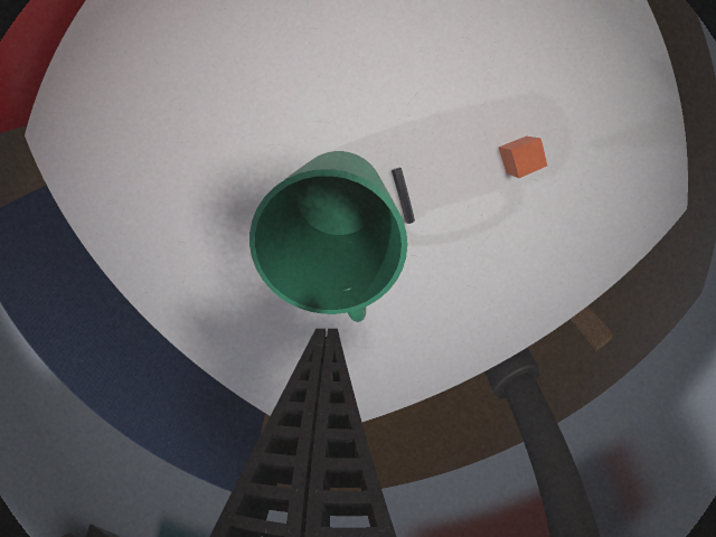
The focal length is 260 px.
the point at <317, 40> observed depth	0.156 m
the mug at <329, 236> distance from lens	0.232 m
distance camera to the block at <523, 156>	0.182 m
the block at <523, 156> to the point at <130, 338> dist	0.684 m
